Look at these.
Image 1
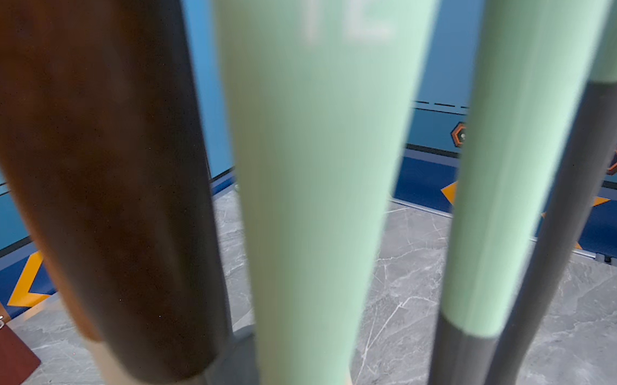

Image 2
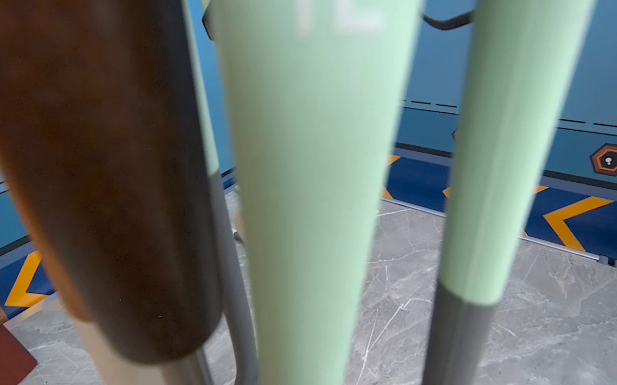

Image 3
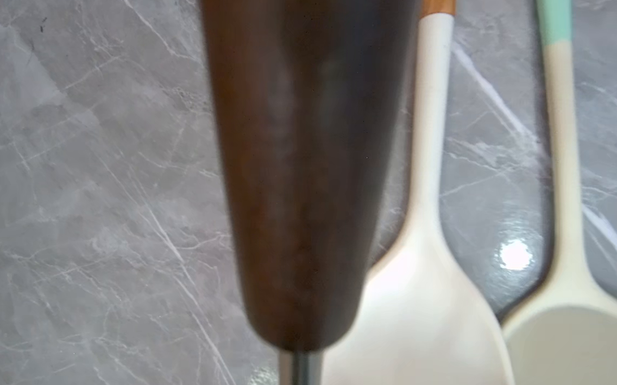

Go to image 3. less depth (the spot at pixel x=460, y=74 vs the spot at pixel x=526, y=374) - The spot at pixel x=526, y=374
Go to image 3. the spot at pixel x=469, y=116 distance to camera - 20.4 cm
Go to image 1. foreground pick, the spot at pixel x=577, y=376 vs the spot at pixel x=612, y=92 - The spot at pixel x=612, y=92
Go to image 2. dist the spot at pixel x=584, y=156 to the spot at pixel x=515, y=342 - 31.1 cm
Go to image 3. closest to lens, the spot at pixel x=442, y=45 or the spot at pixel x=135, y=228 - The spot at pixel x=442, y=45
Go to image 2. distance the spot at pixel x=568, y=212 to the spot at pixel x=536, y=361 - 30.0 cm
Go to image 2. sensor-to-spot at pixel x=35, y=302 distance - 51.5 cm
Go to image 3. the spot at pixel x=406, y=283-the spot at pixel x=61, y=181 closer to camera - The spot at pixel x=406, y=283
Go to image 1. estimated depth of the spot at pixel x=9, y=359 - 37.6 cm
